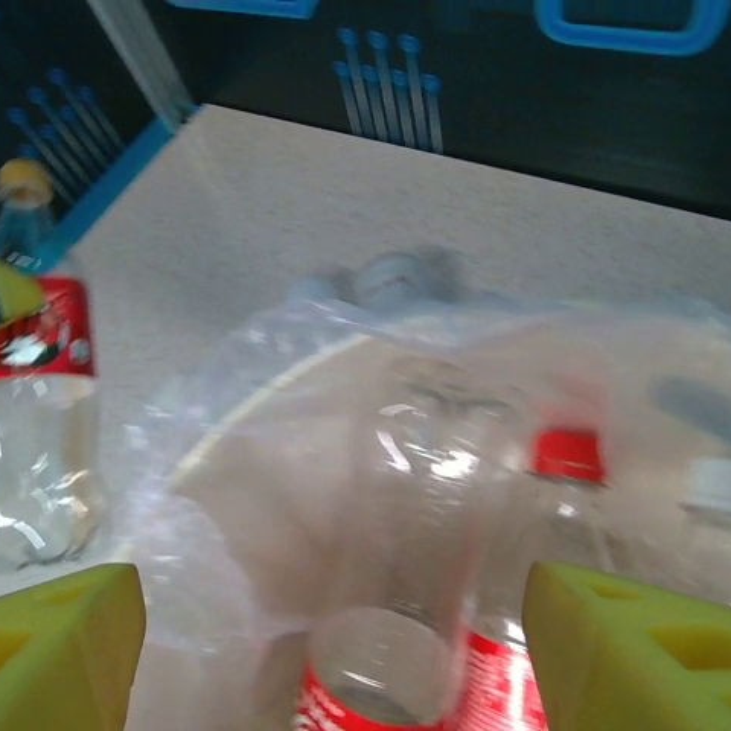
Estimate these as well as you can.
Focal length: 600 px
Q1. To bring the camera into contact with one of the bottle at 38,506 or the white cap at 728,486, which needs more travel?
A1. The bottle

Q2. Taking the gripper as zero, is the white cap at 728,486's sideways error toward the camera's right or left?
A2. Right

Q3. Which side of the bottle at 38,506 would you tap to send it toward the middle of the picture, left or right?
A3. Left

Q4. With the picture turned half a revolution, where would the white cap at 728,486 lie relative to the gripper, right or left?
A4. Left

